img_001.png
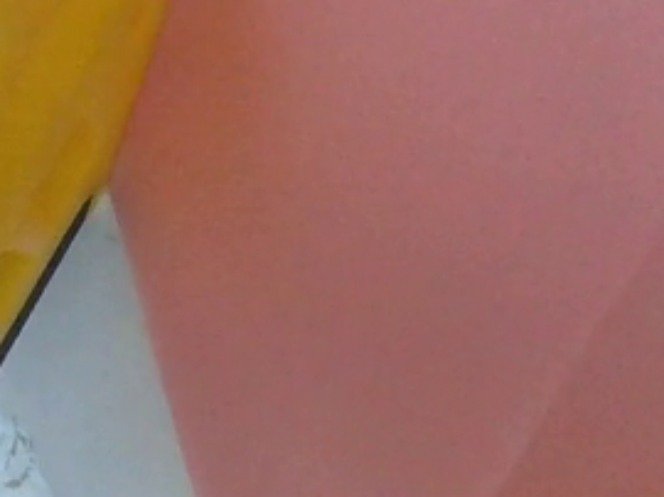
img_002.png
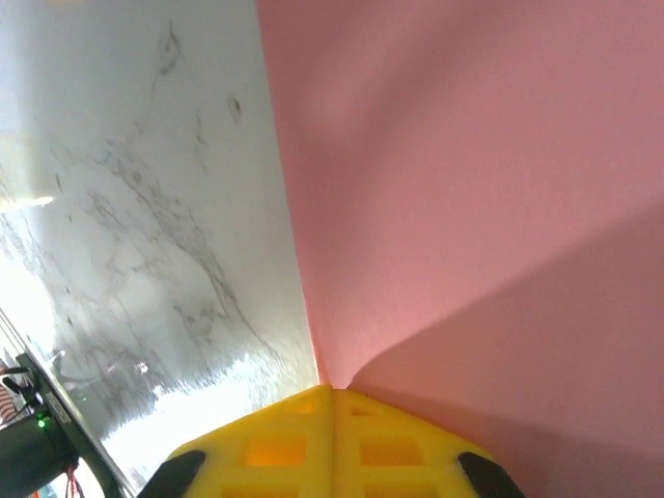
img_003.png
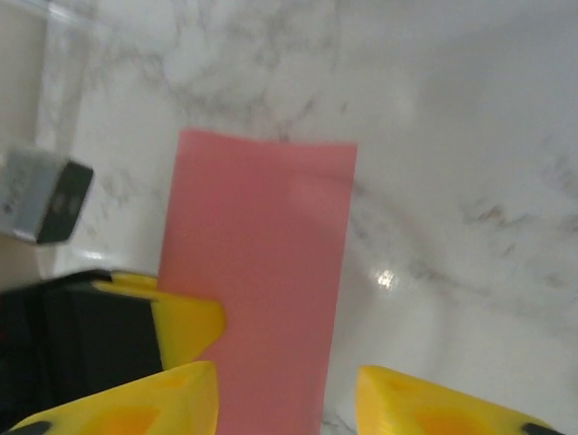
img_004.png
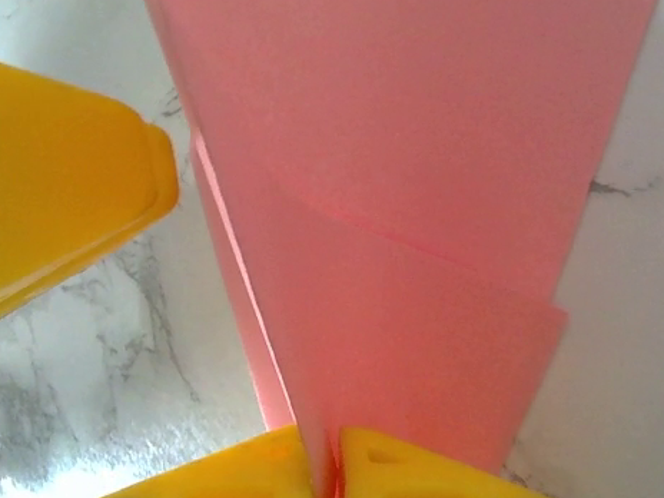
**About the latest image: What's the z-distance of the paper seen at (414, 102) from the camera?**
10.0 cm

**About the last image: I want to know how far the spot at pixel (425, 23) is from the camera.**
9.8 cm

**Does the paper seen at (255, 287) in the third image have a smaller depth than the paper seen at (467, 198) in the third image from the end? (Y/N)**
N

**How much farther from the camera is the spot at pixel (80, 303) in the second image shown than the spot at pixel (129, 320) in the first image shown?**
11.0 cm

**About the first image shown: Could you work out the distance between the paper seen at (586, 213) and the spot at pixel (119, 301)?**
5.9 cm

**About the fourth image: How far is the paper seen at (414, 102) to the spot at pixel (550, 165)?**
2.7 cm

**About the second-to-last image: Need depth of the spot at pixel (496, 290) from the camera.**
13.2 cm

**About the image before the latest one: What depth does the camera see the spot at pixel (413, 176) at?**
15.8 cm

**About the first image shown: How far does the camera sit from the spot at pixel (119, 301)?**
10.7 cm

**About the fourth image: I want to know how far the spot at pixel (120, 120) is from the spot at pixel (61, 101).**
0.8 cm

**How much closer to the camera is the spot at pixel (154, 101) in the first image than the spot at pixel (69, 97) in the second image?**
4.5 cm

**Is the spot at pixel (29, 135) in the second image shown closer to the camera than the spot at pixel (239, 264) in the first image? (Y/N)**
N

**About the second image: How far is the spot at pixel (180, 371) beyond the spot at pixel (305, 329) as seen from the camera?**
5.9 cm

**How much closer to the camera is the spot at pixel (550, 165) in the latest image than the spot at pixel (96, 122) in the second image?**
4.7 cm

